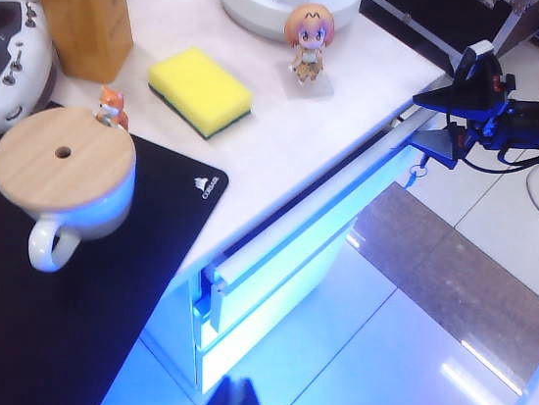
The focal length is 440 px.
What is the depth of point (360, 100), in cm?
56.0
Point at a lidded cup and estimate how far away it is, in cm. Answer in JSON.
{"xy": [64, 172], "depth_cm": 34.2}
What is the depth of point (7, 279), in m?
0.37
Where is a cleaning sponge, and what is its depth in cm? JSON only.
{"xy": [200, 90], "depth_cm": 48.3}
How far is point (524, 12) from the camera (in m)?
1.48
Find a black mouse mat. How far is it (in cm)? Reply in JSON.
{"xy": [17, 294], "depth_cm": 36.6}
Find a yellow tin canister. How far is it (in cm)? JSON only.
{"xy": [85, 15], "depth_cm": 43.9}
